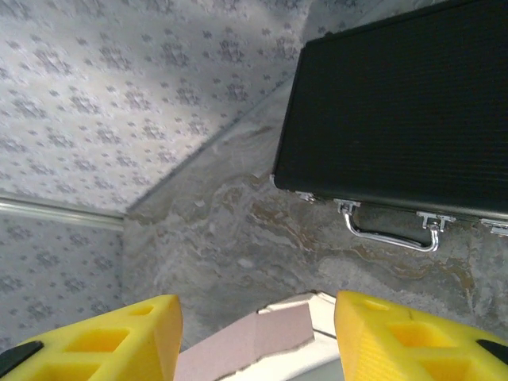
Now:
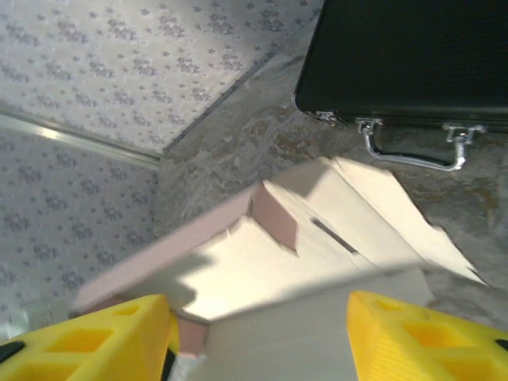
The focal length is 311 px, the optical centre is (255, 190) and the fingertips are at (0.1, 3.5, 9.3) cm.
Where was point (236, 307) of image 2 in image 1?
out of view
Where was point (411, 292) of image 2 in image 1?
out of view
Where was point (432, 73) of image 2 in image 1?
[405, 171]
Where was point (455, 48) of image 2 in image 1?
[422, 151]
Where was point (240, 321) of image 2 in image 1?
out of view
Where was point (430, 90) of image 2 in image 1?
[405, 187]
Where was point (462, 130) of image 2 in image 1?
[435, 219]
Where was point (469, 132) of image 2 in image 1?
[441, 222]
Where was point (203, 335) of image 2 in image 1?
out of view
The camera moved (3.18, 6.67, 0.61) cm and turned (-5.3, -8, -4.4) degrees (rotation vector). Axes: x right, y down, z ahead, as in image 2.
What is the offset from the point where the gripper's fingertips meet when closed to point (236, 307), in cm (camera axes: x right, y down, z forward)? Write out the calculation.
In image 1: out of view, so can't triangulate
Depth by eye: about 27.7 cm
Right of the camera = (x - centre x) * depth / focal length = (236 - 255) * 27.7 / 311 = -1.7 cm
Down from the camera = (y - centre y) * depth / focal length = (307 - 190) * 27.7 / 311 = 10.4 cm
From the fingertips = (right, down, depth) - fingertips = (-1.7, 10.4, 27.7) - (0.1, 3.5, 9.3) = (-1.8, 6.9, 18.4) cm
Between the fingers? no
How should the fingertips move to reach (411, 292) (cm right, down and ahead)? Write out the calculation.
In image 1: out of view, so can't triangulate
Depth by eye: about 20.1 cm
Right of the camera = (x - centre x) * depth / focal length = (411 - 255) * 20.1 / 311 = 10.1 cm
Down from the camera = (y - centre y) * depth / focal length = (292 - 190) * 20.1 / 311 = 6.6 cm
From the fingertips = (right, down, depth) - fingertips = (10.1, 6.6, 20.1) - (0.1, 3.5, 9.3) = (10.0, 3.1, 10.8) cm
Between the fingers? no
